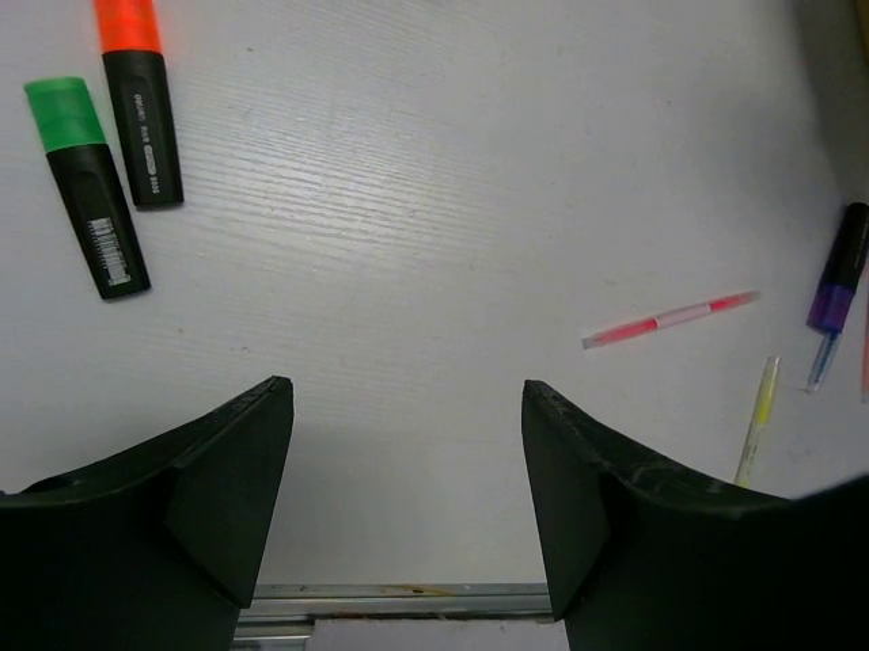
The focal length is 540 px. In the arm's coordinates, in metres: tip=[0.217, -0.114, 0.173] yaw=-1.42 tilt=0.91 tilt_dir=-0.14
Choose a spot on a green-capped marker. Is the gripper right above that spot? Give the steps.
Green-capped marker: at (68, 122)
Going straight down, the gripper lands at: (318, 352)
Gap right in the picture: about -0.119 m
Gap up in the picture: about 0.112 m
Picture right, in the arm's axes = (cos(yaw), sin(yaw)) = (cos(-1.42), sin(-1.42)) = (0.150, -0.989)
Picture up, in the arm's axes = (-sin(yaw), cos(yaw)) = (0.989, 0.150)
Move = gap right * picture right + gap up * picture up = -0.119 * (0.150, -0.989) + 0.112 * (0.989, 0.150) = (0.093, 0.134) m
Target = tip + move = (0.217, -0.114) + (0.093, 0.134) = (0.310, 0.020) m
Length of the move = sqrt(0.093^2 + 0.134^2) = 0.163 m
Lined up (within 0.02 m)? 0.163 >= 0.02, so no
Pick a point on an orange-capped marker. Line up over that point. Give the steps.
Orange-capped marker: at (133, 61)
Going straight down, the gripper lands at: (318, 352)
Gap right in the picture: about -0.090 m
Gap up in the picture: about 0.144 m
Picture right, in the arm's axes = (cos(yaw), sin(yaw)) = (cos(-1.42), sin(-1.42)) = (0.150, -0.989)
Picture up, in the arm's axes = (-sin(yaw), cos(yaw)) = (0.989, 0.150)
Move = gap right * picture right + gap up * picture up = -0.090 * (0.150, -0.989) + 0.144 * (0.989, 0.150) = (0.129, 0.111) m
Target = tip + move = (0.217, -0.114) + (0.129, 0.111) = (0.346, -0.003) m
Length of the move = sqrt(0.129^2 + 0.111^2) = 0.170 m
Lined up to begin with (within 0.02 m)? 0.170 >= 0.02, so no
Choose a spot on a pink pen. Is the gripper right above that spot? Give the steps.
Pink pen: at (683, 315)
Going straight down, the gripper lands at: (318, 352)
Gap right in the picture: about 0.259 m
Gap up in the picture: about 0.021 m
Picture right, in the arm's axes = (cos(yaw), sin(yaw)) = (cos(-1.42), sin(-1.42)) = (0.150, -0.989)
Picture up, in the arm's axes = (-sin(yaw), cos(yaw)) = (0.989, 0.150)
Move = gap right * picture right + gap up * picture up = 0.259 * (0.150, -0.989) + 0.021 * (0.989, 0.150) = (0.060, -0.253) m
Target = tip + move = (0.217, -0.114) + (0.060, -0.253) = (0.277, -0.367) m
Length of the move = sqrt(0.060^2 + (-0.253)^2) = 0.260 m
Lined up (within 0.02 m)? 0.260 >= 0.02, so no
